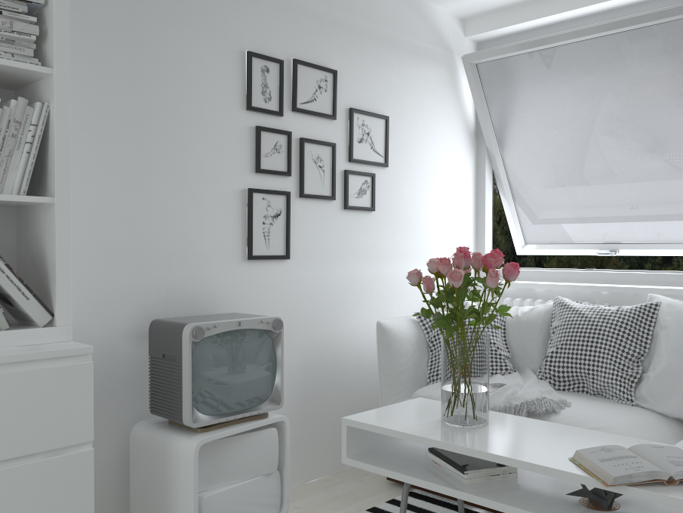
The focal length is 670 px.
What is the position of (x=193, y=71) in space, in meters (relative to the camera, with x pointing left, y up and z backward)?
(0.59, 0.74, -2.69)

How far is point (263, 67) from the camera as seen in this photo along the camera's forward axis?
9.59 ft

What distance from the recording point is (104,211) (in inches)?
95.3

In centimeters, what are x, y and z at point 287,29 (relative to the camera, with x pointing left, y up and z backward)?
(24, 102, -304)

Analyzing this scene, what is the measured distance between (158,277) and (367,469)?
1.07 m

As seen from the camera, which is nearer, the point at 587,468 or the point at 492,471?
the point at 587,468

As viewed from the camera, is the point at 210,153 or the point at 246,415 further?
the point at 210,153

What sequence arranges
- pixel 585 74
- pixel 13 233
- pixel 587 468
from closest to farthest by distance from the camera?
pixel 587 468 < pixel 13 233 < pixel 585 74

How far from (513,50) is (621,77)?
0.60 m

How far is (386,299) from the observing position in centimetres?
355

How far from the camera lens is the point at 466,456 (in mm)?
2198

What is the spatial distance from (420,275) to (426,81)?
6.09ft

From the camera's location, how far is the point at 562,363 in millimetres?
3045

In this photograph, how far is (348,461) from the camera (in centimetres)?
231

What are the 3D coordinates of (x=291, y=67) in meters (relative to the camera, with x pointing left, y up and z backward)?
(0.23, 0.86, -3.06)

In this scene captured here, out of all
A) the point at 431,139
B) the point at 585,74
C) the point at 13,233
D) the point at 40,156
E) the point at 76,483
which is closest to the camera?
the point at 76,483

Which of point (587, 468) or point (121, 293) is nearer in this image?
point (587, 468)

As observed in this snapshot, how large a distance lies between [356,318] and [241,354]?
1.09m

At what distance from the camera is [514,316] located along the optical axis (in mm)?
3343

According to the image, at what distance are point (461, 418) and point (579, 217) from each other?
2.23m

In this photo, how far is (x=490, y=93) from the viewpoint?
396 centimetres

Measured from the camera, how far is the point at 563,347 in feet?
10.1

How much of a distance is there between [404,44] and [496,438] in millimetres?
2334
